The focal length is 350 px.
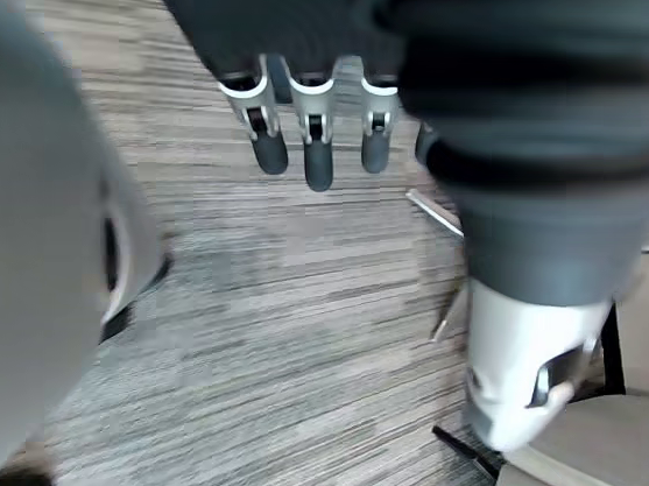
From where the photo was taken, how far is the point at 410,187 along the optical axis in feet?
2.37

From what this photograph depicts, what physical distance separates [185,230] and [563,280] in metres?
0.53

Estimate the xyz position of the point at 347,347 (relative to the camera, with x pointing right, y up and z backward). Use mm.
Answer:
(43, -190, -636)

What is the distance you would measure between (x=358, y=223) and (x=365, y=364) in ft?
0.87

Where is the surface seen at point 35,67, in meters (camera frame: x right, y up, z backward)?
(-0.105, 0.064, -0.138)

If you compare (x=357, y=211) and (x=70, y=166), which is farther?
(x=357, y=211)

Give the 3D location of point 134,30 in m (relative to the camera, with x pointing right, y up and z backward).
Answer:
(-0.270, 0.304, -0.533)

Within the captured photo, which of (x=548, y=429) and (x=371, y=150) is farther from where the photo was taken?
(x=548, y=429)

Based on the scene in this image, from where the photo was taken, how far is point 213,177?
1.844ft

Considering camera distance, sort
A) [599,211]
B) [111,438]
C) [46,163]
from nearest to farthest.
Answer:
[599,211] < [46,163] < [111,438]

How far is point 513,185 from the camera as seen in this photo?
0.05 meters

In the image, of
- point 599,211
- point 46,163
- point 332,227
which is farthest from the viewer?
point 332,227

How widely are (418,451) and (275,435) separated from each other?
308 mm

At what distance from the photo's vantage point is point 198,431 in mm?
524

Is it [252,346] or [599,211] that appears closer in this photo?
[599,211]

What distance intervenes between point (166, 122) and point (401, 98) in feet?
1.85

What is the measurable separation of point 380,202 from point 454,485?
61.3 centimetres

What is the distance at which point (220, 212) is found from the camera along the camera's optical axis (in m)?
0.56

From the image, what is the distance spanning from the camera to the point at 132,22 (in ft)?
1.75

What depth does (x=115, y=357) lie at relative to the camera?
19.37 inches

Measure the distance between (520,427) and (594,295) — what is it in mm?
52

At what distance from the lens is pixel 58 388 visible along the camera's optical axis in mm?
155

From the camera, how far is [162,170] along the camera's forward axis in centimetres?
53.4
